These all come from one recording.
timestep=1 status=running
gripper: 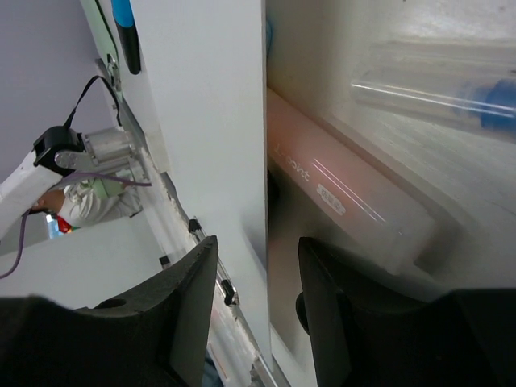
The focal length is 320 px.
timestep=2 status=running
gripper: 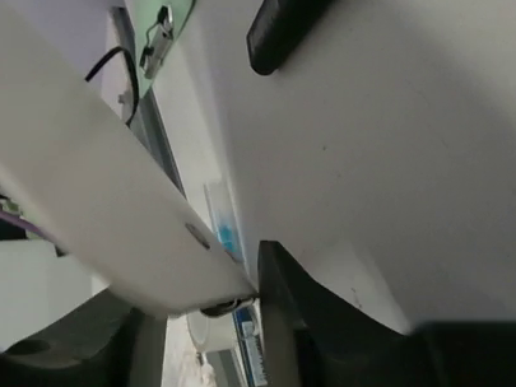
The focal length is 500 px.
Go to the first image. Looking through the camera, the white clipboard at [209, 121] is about sixteen centimetres away.
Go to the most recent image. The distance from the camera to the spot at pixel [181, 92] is thirty-six centimetres.
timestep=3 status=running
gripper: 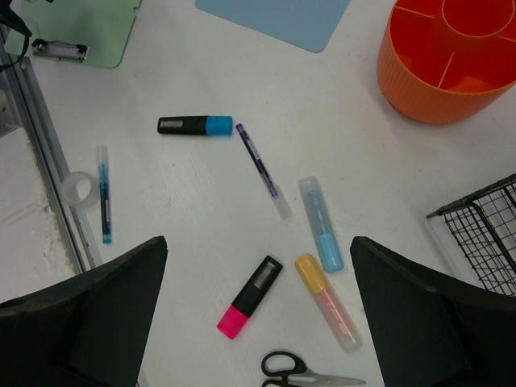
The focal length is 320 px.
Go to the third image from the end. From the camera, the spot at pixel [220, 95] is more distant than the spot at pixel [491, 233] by six centimetres.
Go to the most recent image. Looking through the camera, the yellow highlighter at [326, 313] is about thirty-six centimetres away.
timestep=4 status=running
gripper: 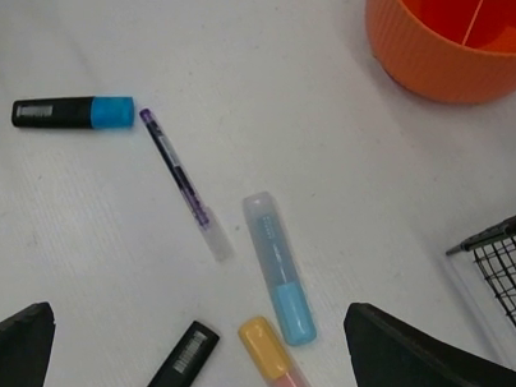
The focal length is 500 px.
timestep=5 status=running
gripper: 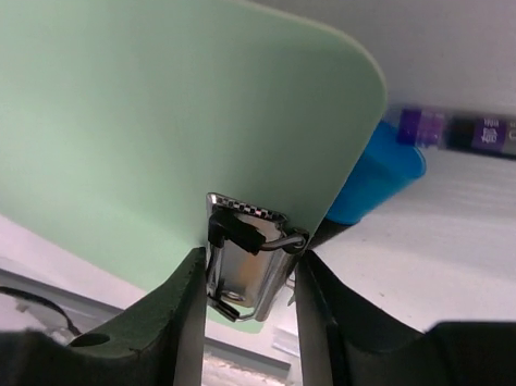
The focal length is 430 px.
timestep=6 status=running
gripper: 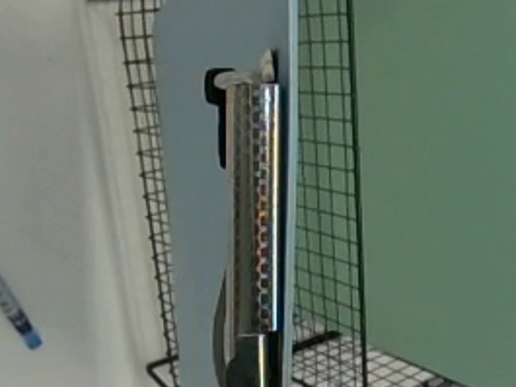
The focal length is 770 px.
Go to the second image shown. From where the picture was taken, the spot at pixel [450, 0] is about twelve centimetres away.
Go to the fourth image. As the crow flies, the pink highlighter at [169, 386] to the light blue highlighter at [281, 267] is twelve centimetres.
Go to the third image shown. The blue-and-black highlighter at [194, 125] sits forty-two centimetres from the camera.
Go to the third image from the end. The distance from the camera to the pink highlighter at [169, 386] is thirty-five centimetres.
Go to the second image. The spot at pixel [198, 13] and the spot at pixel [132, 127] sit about twenty-two centimetres from each other.
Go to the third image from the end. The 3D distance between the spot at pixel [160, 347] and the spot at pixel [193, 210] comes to eleven centimetres.
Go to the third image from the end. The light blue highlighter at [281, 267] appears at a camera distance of thirty-eight centimetres.
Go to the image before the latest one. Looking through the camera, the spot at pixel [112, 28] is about thirteen centimetres away.
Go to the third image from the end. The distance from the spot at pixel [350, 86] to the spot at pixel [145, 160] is eighteen centimetres.
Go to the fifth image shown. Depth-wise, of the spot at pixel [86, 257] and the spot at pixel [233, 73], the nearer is the spot at pixel [233, 73].
